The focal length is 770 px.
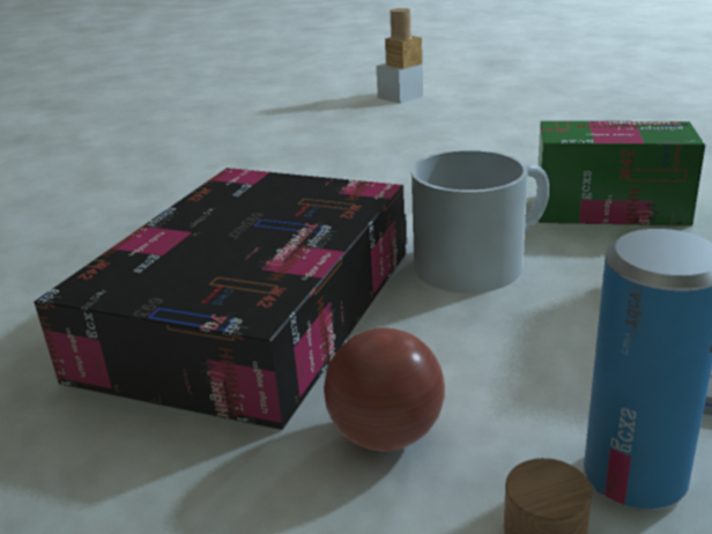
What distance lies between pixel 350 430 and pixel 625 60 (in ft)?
3.125

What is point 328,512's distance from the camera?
0.389 metres

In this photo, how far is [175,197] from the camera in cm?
77.1

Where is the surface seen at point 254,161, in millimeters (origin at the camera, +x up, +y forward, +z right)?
(116, 849, -111)

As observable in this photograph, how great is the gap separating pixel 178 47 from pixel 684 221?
101.7 cm

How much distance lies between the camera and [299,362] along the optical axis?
458mm

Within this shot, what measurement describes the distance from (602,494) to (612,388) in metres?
0.065

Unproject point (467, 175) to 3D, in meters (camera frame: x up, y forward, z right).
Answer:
(0.074, 0.615, 0.090)

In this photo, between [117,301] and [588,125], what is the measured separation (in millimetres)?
428

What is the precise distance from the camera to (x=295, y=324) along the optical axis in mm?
445

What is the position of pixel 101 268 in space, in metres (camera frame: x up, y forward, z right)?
(-0.001, 0.505, -0.164)

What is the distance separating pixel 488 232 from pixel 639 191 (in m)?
0.177

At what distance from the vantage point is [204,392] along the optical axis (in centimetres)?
45.6

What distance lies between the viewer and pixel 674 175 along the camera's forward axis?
2.055 ft

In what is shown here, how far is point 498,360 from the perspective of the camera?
0.494 metres

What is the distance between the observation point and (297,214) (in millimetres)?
562

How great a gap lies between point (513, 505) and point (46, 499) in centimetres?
24.3

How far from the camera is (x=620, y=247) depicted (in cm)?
33.5
